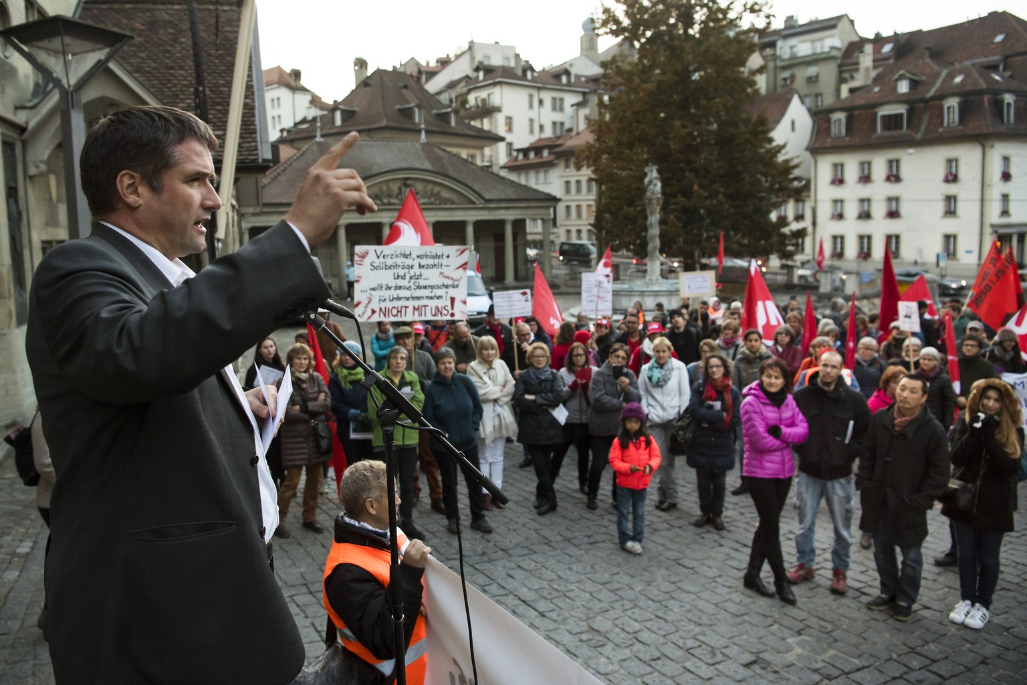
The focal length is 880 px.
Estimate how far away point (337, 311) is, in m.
2.22
